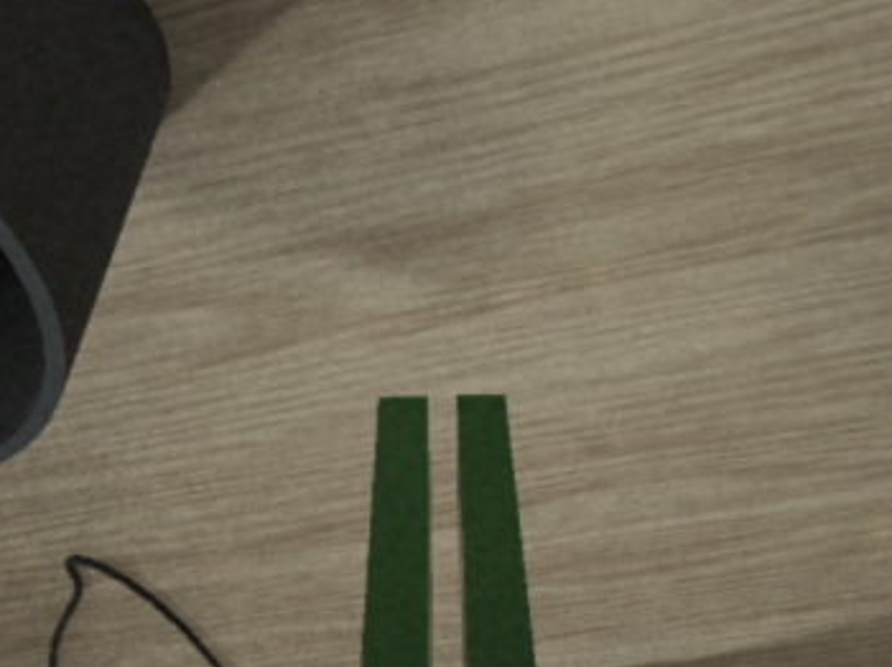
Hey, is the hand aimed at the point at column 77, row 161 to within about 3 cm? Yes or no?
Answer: No.
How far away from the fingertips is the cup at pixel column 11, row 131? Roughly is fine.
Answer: 8 cm.
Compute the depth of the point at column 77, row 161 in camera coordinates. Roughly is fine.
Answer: 13 cm.
